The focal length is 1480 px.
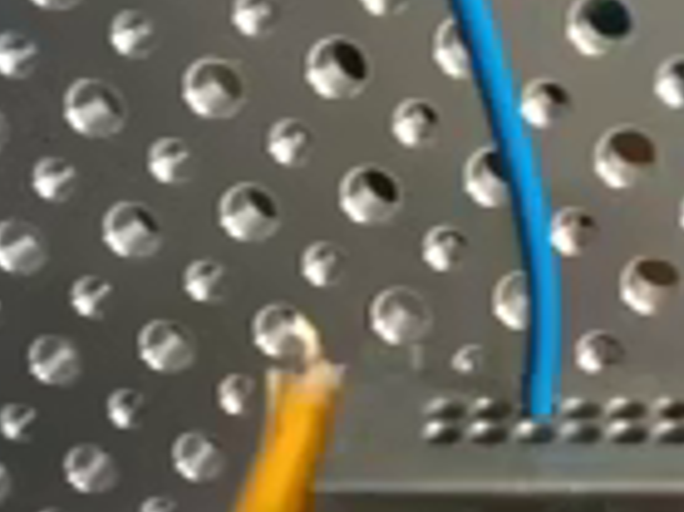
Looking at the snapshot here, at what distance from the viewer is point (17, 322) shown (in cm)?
25.3

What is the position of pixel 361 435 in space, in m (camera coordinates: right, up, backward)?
(0.002, -0.014, -0.118)

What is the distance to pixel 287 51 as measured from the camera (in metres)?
0.222

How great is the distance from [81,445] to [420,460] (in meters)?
0.153

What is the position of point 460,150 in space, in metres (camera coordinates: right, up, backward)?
(0.017, 0.016, -0.220)

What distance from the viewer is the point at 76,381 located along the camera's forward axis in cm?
25.4

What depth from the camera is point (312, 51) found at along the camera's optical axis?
22.1 cm

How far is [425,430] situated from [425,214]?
0.109 m

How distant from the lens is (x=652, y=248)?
0.707 ft

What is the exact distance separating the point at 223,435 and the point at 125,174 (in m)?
0.046

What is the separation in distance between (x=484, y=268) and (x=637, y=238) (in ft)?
0.079

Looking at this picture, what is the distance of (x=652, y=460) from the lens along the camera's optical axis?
0.110m

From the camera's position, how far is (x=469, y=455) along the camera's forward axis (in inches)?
4.48

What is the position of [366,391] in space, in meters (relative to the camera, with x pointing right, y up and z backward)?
(0.002, -0.011, -0.124)

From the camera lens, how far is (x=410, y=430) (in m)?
0.118

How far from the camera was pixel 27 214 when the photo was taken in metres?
0.245

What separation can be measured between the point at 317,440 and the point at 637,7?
0.103 m
